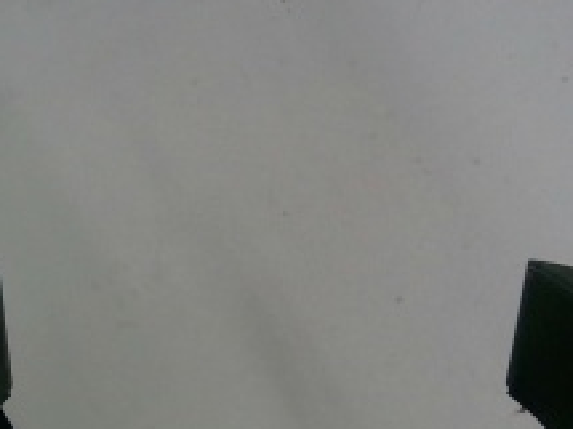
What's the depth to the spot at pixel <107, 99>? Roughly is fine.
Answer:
24 cm.
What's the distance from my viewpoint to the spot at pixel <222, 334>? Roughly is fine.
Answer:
23 cm.
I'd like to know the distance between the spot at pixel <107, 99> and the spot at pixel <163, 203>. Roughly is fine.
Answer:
5 cm.
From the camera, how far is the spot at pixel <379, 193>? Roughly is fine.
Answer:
25 cm.
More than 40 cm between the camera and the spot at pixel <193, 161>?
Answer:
No.
